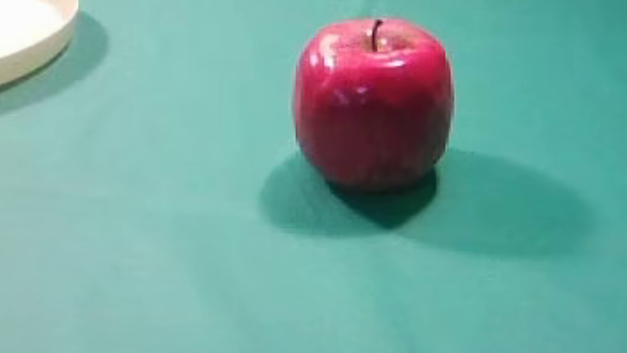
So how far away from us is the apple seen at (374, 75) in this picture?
The apple seen at (374, 75) sits about 37.5 centimeters away.
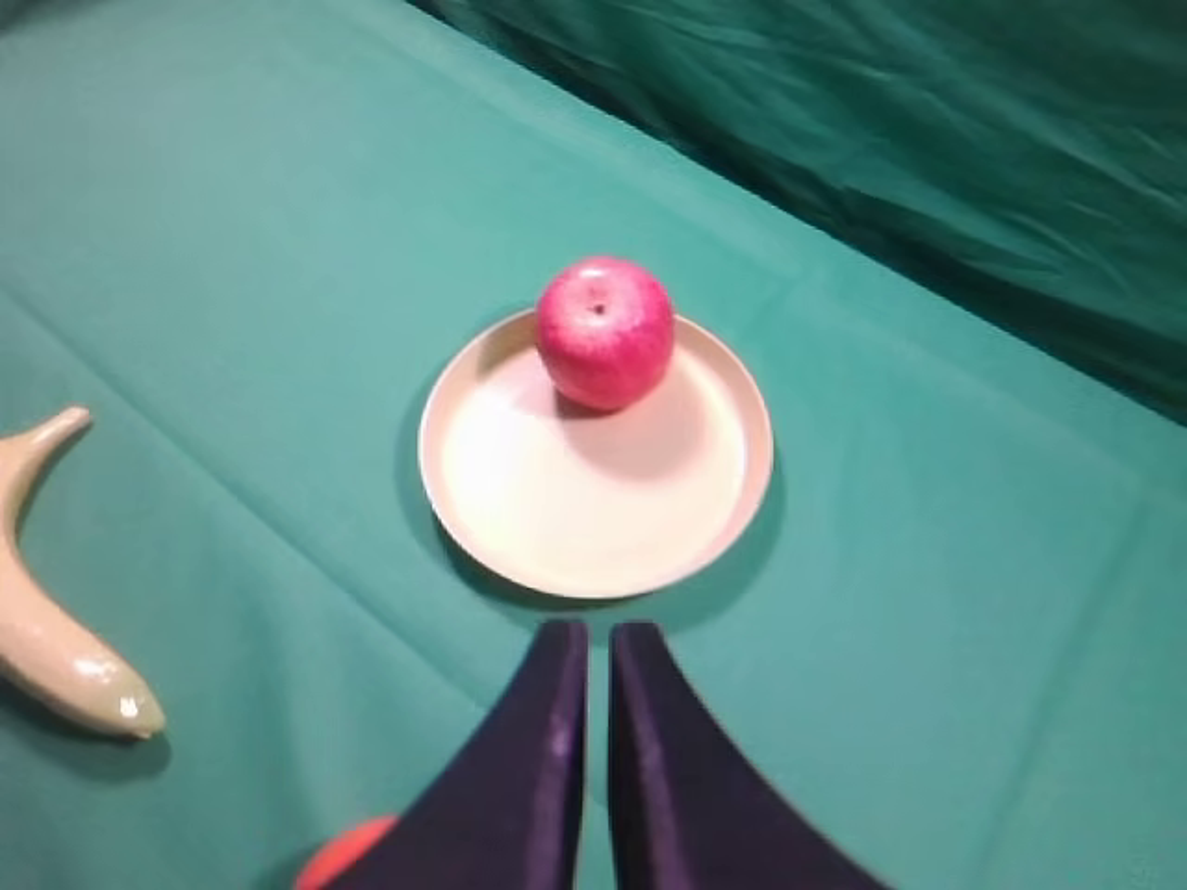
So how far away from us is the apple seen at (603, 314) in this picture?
The apple seen at (603, 314) sits about 45.7 centimeters away.
